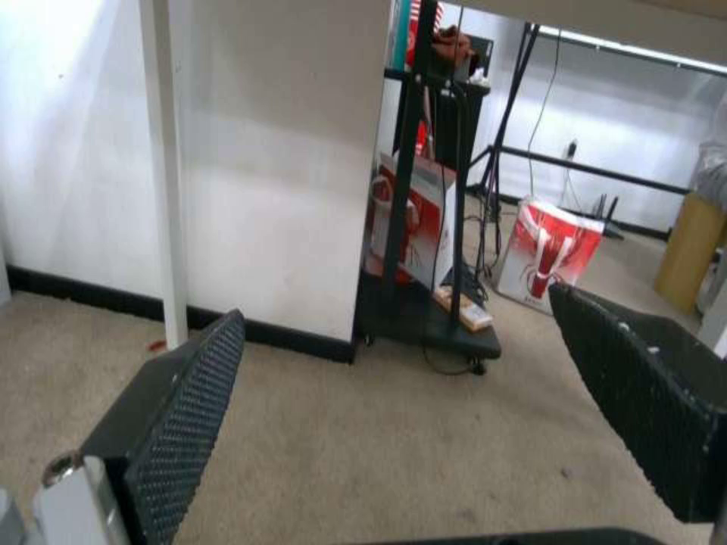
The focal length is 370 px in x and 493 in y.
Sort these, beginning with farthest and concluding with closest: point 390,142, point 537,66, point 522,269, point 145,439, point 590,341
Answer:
point 537,66 > point 522,269 > point 390,142 > point 590,341 > point 145,439

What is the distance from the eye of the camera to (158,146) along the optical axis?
2.331 feet

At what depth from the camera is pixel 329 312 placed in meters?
0.934

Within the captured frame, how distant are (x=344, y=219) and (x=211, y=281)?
0.357 metres

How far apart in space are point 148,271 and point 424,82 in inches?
30.03

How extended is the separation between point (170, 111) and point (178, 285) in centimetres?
29.4

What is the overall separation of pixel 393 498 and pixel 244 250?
53.5cm

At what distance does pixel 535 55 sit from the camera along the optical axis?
8.443 ft

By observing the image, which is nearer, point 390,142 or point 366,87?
point 366,87

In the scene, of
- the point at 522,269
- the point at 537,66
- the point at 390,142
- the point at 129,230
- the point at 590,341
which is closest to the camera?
the point at 590,341

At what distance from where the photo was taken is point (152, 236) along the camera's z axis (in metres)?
0.884

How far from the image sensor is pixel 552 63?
2.593 metres

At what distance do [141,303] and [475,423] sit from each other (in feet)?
2.846

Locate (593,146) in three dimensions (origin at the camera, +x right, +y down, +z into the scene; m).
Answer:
(1.708, -0.747, 2.745)

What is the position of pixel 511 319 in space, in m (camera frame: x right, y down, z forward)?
(0.536, 0.111, 1.353)

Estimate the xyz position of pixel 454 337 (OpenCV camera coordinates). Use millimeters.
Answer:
(247, 121, 1023)

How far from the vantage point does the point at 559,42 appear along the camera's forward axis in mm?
2453

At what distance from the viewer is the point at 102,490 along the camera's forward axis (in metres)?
0.064

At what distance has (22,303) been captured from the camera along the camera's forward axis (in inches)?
35.35

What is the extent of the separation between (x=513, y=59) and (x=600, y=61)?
65.7 cm

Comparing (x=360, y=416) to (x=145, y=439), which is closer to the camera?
(x=145, y=439)

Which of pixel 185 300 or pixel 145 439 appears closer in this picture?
pixel 145 439

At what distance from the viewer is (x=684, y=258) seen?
178.9 cm
